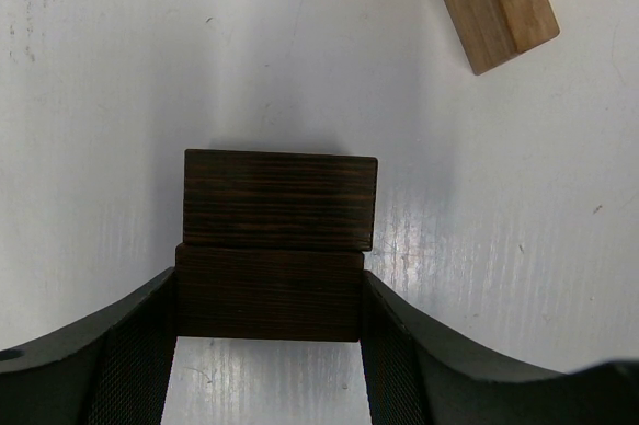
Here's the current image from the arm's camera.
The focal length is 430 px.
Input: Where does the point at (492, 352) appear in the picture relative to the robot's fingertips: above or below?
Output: below
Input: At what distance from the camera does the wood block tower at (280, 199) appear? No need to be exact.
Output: 131 mm
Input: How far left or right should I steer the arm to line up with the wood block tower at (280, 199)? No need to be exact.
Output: right: 4 mm
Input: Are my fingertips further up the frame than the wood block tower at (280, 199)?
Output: no
